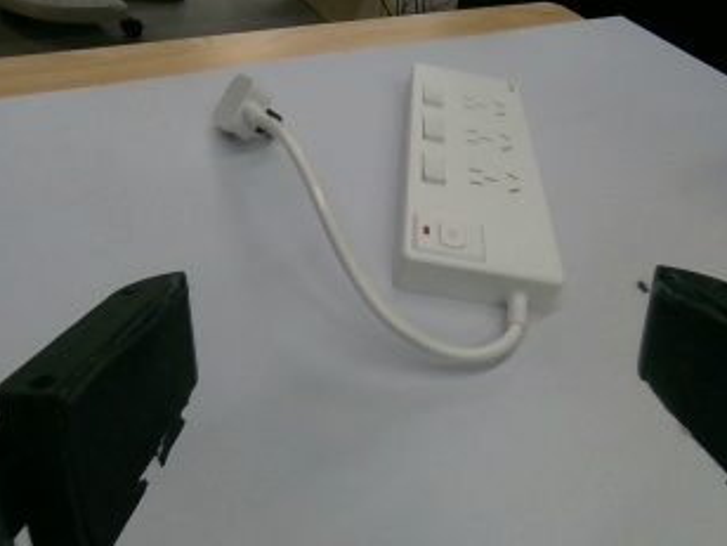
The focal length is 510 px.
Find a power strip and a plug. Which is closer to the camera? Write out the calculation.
Power strip: pixel (475, 256), depth ~ 26.3 cm
Plug: pixel (246, 98), depth ~ 31.2 cm
Comparison: 26.3 < 31.2
Closer: power strip
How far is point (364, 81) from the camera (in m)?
0.419
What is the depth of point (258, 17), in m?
1.917
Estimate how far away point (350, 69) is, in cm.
43.0
